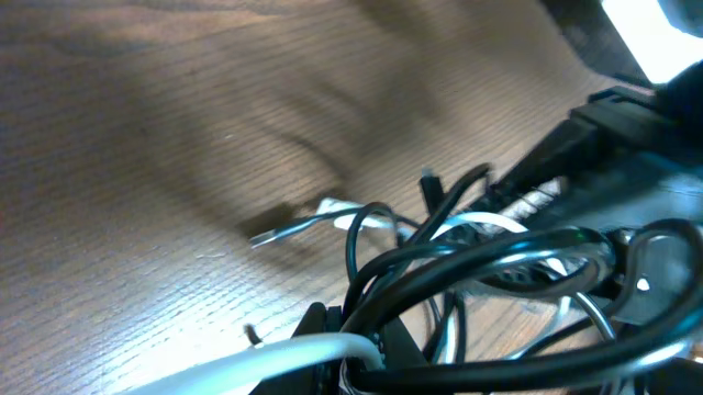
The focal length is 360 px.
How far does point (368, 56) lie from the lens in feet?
0.774

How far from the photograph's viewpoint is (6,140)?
14.0cm

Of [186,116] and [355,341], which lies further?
[186,116]

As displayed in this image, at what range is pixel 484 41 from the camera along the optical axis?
0.986 feet

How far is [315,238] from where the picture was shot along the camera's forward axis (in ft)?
0.678

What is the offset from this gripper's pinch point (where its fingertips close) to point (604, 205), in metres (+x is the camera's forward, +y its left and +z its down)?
(0.020, -0.083, -0.031)

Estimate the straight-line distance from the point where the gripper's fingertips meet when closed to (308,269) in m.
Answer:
0.110

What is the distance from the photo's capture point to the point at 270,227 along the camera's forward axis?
0.634ft

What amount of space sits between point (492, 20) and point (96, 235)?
12.89 inches

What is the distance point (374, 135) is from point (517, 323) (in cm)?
20.0

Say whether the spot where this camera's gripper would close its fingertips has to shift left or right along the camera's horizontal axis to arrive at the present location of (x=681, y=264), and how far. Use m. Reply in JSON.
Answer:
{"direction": "right", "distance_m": 0.106}

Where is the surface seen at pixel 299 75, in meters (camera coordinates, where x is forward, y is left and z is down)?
(0.208, 0.032, -0.072)

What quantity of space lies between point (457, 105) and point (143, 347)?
253 mm

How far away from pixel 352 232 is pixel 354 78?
9.9 centimetres

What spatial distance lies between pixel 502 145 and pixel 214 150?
0.231 meters

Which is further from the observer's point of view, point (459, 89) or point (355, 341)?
point (459, 89)

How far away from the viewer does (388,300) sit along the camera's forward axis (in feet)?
0.264

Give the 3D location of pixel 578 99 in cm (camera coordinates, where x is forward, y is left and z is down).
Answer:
(37.3, -23.6, -10.4)

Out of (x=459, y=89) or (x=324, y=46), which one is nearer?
(x=324, y=46)

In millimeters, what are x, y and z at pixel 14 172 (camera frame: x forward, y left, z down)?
(141, 135, -10)

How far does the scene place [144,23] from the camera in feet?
0.552

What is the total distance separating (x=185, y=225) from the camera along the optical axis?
17.1 centimetres

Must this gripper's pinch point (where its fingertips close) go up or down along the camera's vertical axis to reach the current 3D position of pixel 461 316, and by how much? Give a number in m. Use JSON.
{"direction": "down", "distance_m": 0.053}

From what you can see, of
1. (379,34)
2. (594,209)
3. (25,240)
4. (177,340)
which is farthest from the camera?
(379,34)

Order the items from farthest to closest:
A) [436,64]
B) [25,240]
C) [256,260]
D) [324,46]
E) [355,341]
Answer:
[436,64], [324,46], [256,260], [25,240], [355,341]

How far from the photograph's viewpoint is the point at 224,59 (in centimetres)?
18.7

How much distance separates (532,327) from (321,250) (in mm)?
212
